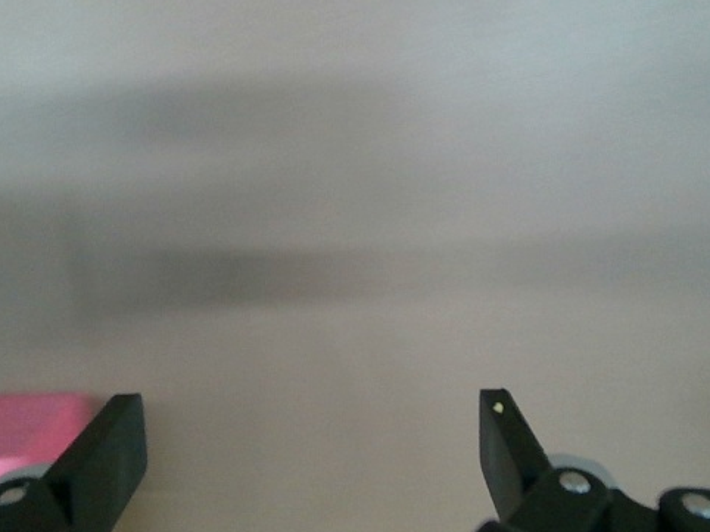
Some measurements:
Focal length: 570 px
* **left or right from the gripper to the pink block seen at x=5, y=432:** left
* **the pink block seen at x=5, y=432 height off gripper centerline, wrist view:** 0.087 metres down
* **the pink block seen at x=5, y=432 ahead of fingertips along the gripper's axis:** 0.134 metres
